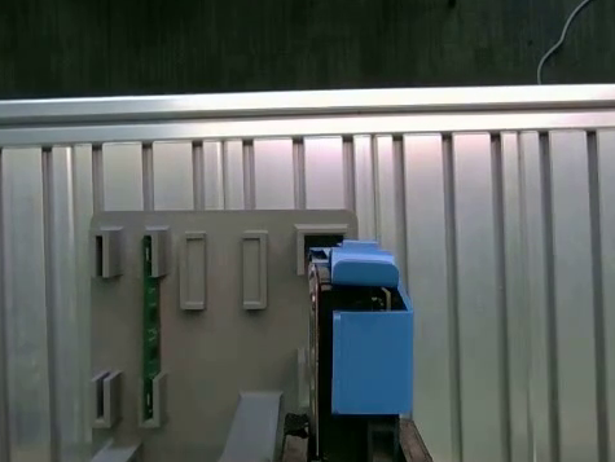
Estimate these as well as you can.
Query: How far apart, point to point, are the disk seen at 369,350 and the surface at 544,312 (mm)?
Result: 339 millimeters
Query: Give me the depth of the surface at 180,238. Use mm.
Result: 389 millimeters
Query: In this image, which is closer: the surface at 266,267 or the disk seen at 369,350?
Result: The disk seen at 369,350
Query: Compare the depth of the surface at 381,79 and the surface at 501,405. Which is farther?
Result: The surface at 381,79
Query: Depth estimate for the surface at 88,119, please. Use mm.
Result: 401 millimeters
